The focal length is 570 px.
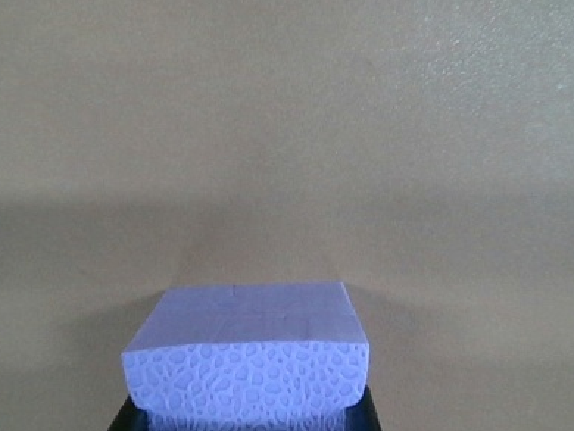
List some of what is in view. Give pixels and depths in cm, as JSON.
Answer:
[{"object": "purple block", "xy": [243, 396], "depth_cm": 13.6}]

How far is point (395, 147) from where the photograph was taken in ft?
0.626

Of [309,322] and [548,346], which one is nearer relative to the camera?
[309,322]

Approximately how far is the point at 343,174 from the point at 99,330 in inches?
3.93

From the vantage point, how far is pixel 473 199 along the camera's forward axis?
0.193m

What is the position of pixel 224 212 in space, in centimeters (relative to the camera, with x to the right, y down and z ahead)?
(-2.1, -0.1, 19.3)

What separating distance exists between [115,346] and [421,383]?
0.355 feet

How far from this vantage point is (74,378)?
0.657 feet

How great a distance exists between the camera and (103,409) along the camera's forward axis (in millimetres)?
202

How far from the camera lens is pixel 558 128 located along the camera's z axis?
19.0 cm

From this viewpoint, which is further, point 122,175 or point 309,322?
point 122,175

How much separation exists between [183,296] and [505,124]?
12.1 cm

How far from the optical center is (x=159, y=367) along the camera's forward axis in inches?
5.33

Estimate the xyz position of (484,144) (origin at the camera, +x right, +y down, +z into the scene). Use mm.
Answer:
(67, -24, 191)

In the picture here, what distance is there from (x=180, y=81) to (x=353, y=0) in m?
0.063

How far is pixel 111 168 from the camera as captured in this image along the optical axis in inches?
7.50

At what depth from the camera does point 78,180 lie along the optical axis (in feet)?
0.626
